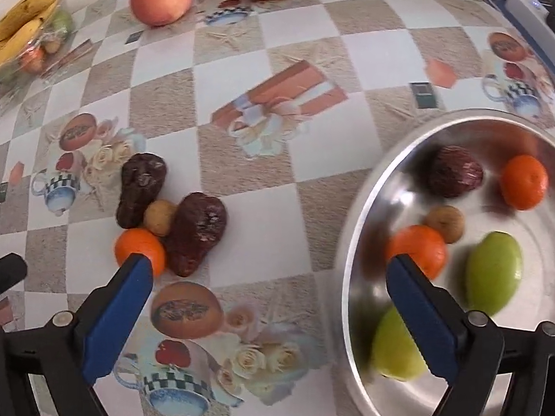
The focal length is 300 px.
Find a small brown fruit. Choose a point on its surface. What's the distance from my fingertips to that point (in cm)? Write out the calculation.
Where the fingertips would meet: at (269, 255), depth ≈ 12.9 cm
Small brown fruit: at (160, 216), depth ≈ 18.1 cm
Forward = object depth - fingertip depth = 18.1 - 12.9 = 5.2 cm
Right of the fingertips ≈ -7.0 cm
Down from the fingertips ≈ -0.9 cm
Distance = √(forward² + right² + down²) = √(5.2² + (-7.0)² + (-0.9)²) = 8.8 cm
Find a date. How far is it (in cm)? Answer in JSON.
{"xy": [454, 172], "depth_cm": 15.6}
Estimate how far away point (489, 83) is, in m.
0.202
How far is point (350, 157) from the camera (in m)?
0.201
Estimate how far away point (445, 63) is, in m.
0.215
